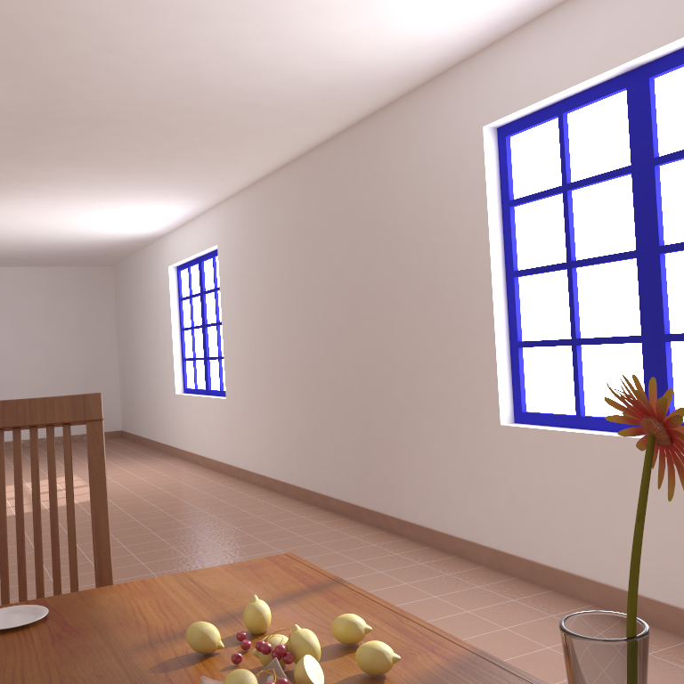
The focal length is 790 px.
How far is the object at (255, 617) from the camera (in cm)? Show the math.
Edges: (256, 595), (256, 635)
Real size ≈ 5.4 cm
Apparent size = 635 - 595 = 40 px
Depth = focal length * real size / apparent size = 790 * 5.4 / 40 = 106.7 cm
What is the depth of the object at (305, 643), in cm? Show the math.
Edges: (296, 624), (296, 664)
Real size ≈ 4.8 cm
Apparent size = 664 - 624 = 40 px
Depth = focal length * real size / apparent size = 790 * 4.8 / 40 = 94.8 cm
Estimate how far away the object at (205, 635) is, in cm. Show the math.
Edges: (186, 637), (220, 637)
Real size ≈ 4.5 cm
Apparent size = 220 - 186 = 34 px
Depth = focal length * real size / apparent size = 790 * 4.5 / 34 = 104.6 cm
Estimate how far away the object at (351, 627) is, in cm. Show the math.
Edges: (336, 617), (361, 640)
Real size ≈ 4.5 cm
Apparent size = sqrt((361 - 336)^2 + (640 - 617)^2) = 34 px
Depth = focal length * real size / apparent size = 790 * 4.5 / 34 = 104.6 cm
